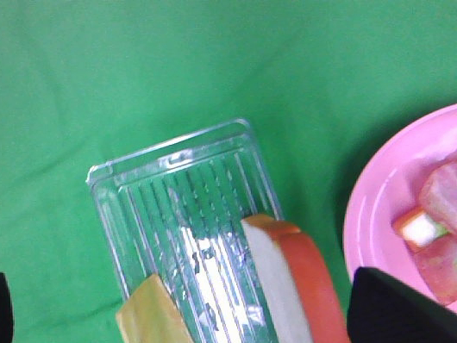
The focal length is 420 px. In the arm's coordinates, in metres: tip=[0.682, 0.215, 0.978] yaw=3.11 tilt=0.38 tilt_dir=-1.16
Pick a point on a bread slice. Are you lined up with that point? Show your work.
Bread slice: pixel (293, 273)
Where the gripper would land: (220, 219)
Error right in the picture ≈ 0.045 m
Error up in the picture ≈ -0.015 m
Picture right, in the arm's axes = (cos(yaw), sin(yaw)) = (cos(3.11), sin(3.11)) = (-1.000, 0.032)
Picture up, in the arm's axes = (-sin(yaw), cos(yaw)) = (-0.032, -1.000)
Move = error right × picture right + error up × picture up = 0.045 × (-1.000, 0.032) + (-0.015) × (-0.032, -1.000) = (-0.045, 0.016) m
Target = tip + move = (0.682, 0.215) + (-0.045, 0.016) = (0.637, 0.231) m
Distance to move = √((-0.045)² + 0.016²) = 0.048 m
Lined up (within 0.02 m)? 0.048 ≥ 0.02, so no
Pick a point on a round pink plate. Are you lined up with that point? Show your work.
Round pink plate: pixel (389, 184)
Where the gripper would land: (220, 219)
Error right in the picture ≈ 0.131 m
Error up in the picture ≈ 0.033 m
Picture right, in the arm's axes = (cos(yaw), sin(yaw)) = (cos(3.11), sin(3.11)) = (-1.000, 0.032)
Picture up, in the arm's axes = (-sin(yaw), cos(yaw)) = (-0.032, -1.000)
Move = error right × picture right + error up × picture up = 0.131 × (-1.000, 0.032) + 0.033 × (-0.032, -1.000) = (-0.132, -0.029) m
Target = tip + move = (0.682, 0.215) + (-0.132, -0.029) = (0.550, 0.186) m
Distance to move = √((-0.132)² + (-0.029)²) = 0.135 m
Lined up (within 0.02 m)? 0.135 ≥ 0.02, so no
